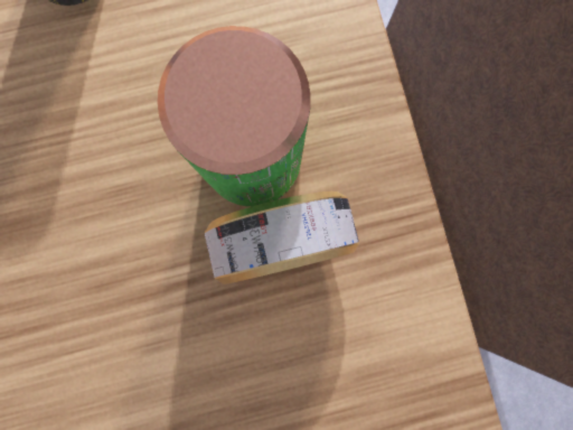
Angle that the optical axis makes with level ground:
84 deg
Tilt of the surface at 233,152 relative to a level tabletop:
0 deg
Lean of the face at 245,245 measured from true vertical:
63 deg
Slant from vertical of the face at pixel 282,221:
88 deg
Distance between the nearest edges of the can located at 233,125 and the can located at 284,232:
1 cm
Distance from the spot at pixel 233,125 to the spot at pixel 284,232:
6 cm
